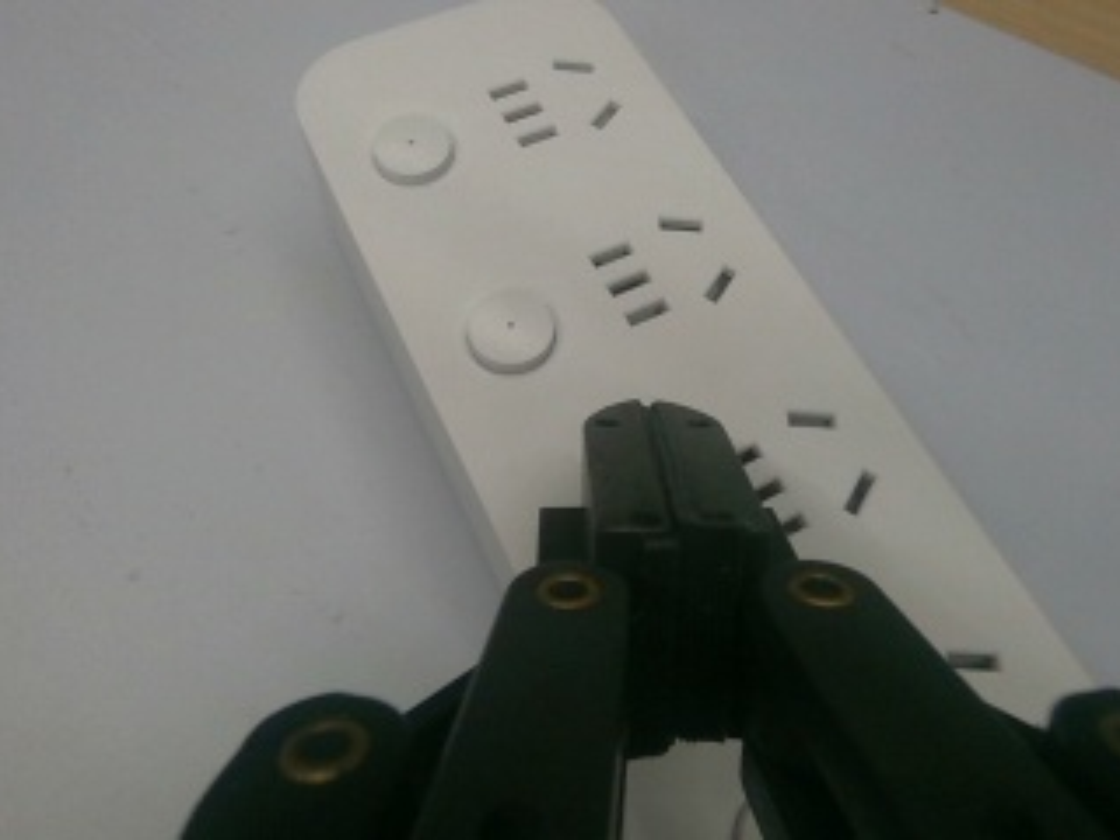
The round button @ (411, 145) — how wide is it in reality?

I'd say 1.4 centimetres.

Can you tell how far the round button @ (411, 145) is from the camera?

Estimated at 13.6 centimetres.

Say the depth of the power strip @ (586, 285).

About 12.8 centimetres.

